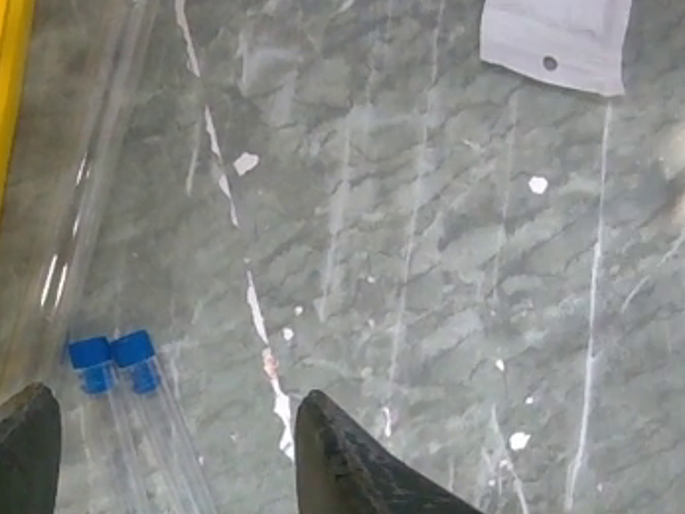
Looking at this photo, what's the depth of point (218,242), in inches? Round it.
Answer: From the viewpoint of this photo, point (218,242) is 11 inches away.
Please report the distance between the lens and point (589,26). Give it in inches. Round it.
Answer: Seen from the camera, point (589,26) lies at a depth of 14 inches.
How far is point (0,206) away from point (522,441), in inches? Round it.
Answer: The straight-line distance between point (0,206) and point (522,441) is 8 inches.
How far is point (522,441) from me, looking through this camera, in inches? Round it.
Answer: The scene depth at point (522,441) is 13 inches.
